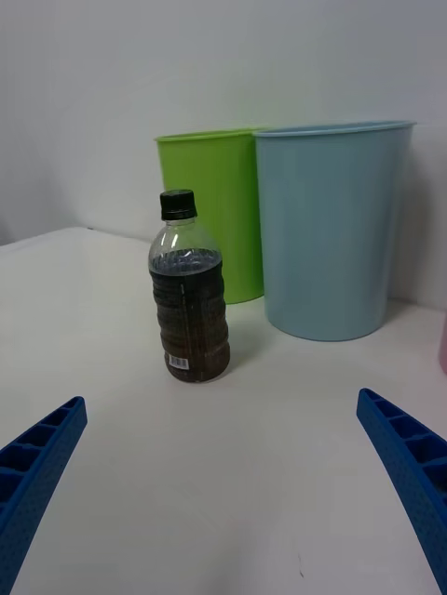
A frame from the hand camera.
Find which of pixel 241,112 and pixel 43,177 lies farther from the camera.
Pixel 43,177.
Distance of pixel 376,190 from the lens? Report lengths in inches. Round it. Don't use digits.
Thirteen inches.
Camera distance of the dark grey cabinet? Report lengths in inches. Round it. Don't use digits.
Dark grey cabinet not found.
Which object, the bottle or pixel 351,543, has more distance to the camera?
The bottle.
